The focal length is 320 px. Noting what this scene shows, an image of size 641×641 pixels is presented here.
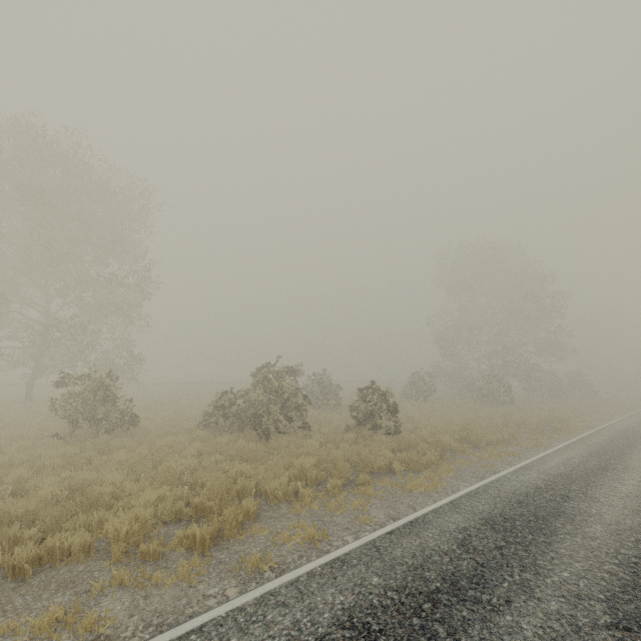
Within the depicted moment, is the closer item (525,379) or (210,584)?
(210,584)

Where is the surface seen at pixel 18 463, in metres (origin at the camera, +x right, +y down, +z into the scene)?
(-9.20, 4.35, 9.77)

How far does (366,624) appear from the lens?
12.3ft

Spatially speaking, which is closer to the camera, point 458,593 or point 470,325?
point 458,593

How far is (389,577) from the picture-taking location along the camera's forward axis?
464 centimetres

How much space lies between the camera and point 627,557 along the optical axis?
5184 mm

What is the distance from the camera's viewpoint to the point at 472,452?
12.8 metres

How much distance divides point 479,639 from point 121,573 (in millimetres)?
4788

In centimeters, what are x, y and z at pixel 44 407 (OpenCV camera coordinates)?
(-1691, 531, 1964)

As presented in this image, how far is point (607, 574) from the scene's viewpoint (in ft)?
15.5

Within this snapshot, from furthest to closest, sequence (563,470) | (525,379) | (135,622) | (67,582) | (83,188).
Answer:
(525,379), (83,188), (563,470), (67,582), (135,622)

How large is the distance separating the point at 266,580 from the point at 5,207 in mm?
23310

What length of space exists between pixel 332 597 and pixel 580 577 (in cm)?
365

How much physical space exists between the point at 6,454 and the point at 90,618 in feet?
30.9

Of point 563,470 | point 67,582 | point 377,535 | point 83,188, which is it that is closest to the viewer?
point 67,582

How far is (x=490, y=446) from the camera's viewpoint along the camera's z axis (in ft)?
44.1

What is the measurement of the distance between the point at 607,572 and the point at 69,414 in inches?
615

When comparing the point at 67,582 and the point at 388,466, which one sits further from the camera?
the point at 388,466

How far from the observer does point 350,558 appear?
16.9ft

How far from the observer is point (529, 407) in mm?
27156
